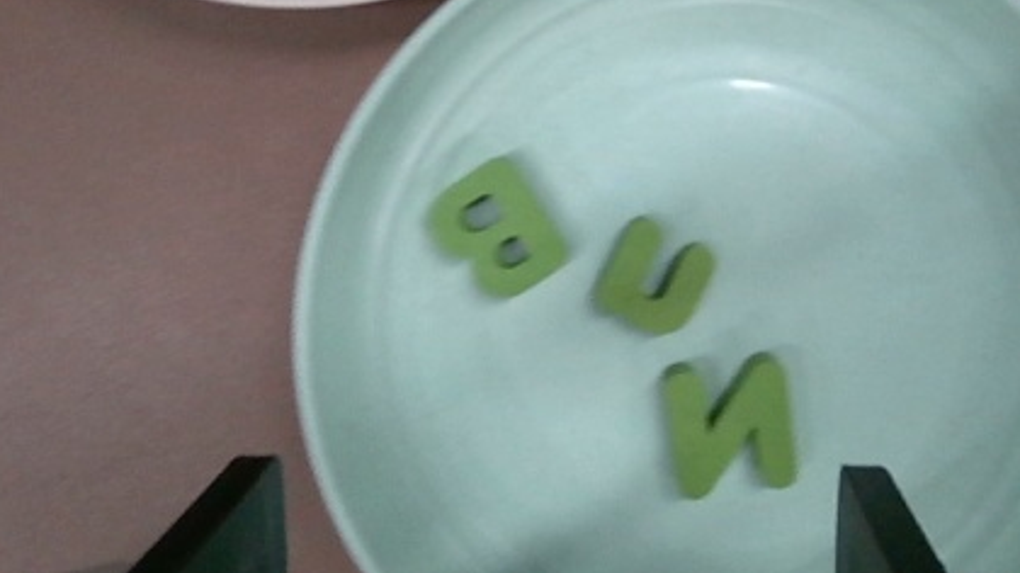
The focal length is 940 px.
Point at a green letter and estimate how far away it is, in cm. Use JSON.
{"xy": [751, 411], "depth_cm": 22.6}
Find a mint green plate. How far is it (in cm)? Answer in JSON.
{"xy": [790, 81], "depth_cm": 22.8}
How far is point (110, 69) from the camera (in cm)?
23.2
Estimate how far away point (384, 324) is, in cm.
22.4
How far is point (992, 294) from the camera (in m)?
0.228
